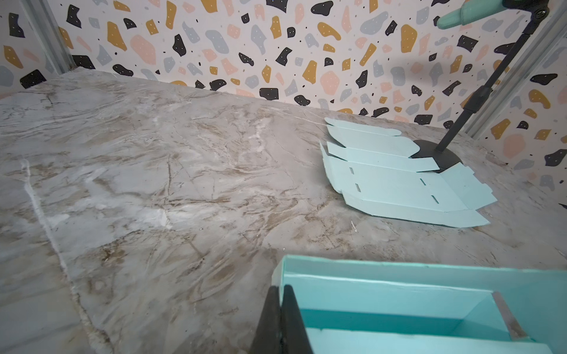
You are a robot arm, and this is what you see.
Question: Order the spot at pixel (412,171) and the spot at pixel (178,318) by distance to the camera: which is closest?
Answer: the spot at pixel (178,318)

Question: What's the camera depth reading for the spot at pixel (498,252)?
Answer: 293 millimeters

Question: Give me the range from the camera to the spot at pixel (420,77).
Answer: 572 millimeters

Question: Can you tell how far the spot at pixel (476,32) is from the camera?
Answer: 509 millimeters

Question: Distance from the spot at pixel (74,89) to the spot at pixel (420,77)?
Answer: 861 millimeters

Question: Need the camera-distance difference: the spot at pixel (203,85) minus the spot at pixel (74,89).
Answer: 142 millimeters

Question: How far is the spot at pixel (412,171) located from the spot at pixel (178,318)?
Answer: 451 millimeters

